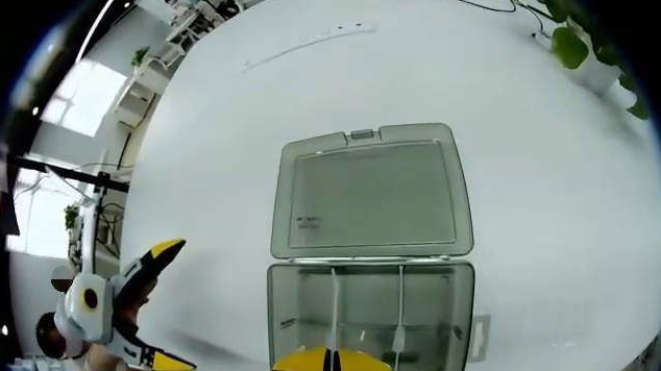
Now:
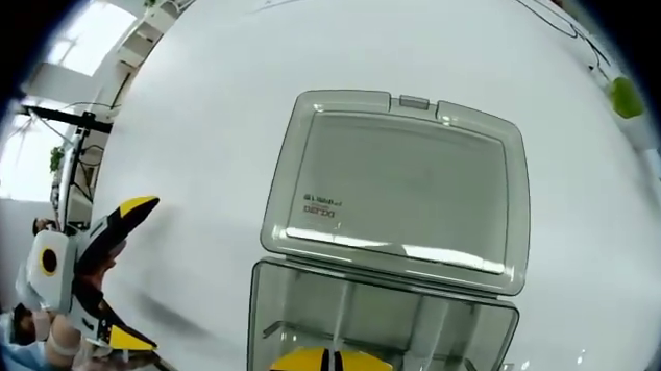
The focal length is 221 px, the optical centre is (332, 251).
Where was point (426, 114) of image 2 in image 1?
[374, 139]
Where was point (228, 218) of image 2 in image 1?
[247, 246]
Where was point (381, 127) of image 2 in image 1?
[342, 159]
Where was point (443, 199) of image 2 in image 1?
[394, 198]
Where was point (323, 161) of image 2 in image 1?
[307, 191]
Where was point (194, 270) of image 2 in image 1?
[223, 292]
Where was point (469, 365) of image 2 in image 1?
[457, 329]
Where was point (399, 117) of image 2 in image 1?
[355, 147]
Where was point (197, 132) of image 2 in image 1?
[211, 184]
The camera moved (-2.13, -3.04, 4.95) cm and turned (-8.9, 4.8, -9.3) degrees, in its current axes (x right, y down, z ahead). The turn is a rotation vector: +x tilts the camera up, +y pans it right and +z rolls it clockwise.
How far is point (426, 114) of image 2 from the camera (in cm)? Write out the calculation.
In image 1: (374, 139)
Lens distortion: too large to triangulate
Depth by eye ≈ 11.5 cm
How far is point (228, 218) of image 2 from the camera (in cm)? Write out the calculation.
In image 1: (247, 246)
Lens distortion: too large to triangulate
Depth by eye ≈ 18.3 cm
